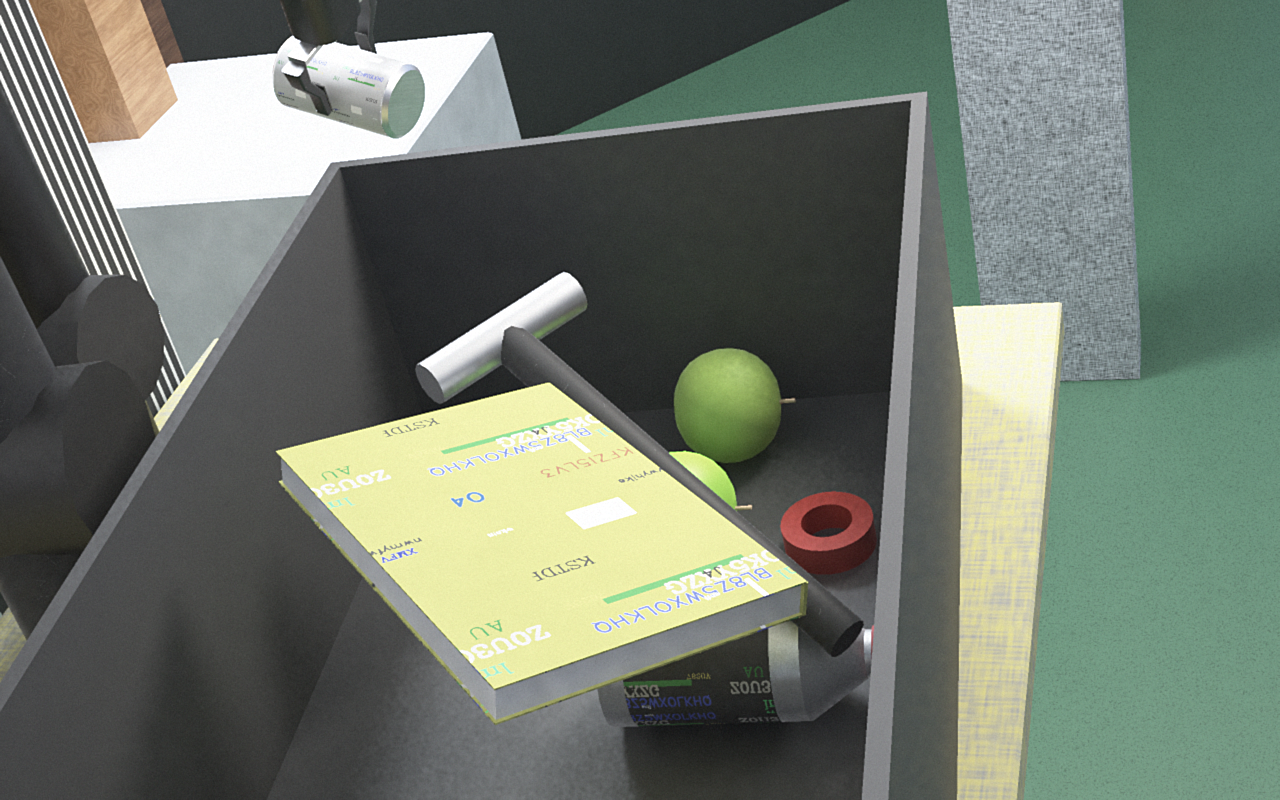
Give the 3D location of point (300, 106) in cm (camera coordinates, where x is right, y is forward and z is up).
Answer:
(-29.7, 152.3, 25.7)

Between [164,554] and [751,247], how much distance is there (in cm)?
44.3

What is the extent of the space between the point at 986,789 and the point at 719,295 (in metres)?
0.41

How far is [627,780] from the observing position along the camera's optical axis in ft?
3.12

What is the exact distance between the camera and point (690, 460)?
1059 mm

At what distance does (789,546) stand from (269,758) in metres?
0.33

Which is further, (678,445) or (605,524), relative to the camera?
(678,445)

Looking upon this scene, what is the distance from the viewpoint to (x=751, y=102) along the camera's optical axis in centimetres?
363.4

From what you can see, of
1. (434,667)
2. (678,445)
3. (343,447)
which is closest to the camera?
(343,447)

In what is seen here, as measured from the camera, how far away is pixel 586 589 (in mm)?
805

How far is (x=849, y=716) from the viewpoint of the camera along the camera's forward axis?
95.6 cm

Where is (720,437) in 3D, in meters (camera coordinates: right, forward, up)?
(0.052, 1.129, -0.024)

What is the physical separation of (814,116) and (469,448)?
329 millimetres

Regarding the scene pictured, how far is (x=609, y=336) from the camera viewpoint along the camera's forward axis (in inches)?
47.67

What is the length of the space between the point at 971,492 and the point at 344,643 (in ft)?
1.33

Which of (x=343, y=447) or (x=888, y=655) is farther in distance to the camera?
(x=343, y=447)

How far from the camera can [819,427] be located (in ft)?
3.88

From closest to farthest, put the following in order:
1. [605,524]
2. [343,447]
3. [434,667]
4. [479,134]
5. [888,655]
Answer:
[888,655] → [605,524] → [343,447] → [434,667] → [479,134]

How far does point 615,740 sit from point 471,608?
0.22 m

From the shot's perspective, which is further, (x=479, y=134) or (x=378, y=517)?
(x=479, y=134)

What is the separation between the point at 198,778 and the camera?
923 millimetres

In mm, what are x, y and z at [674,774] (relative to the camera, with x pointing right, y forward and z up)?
(19, 947, -204)

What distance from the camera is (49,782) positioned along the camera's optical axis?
793mm
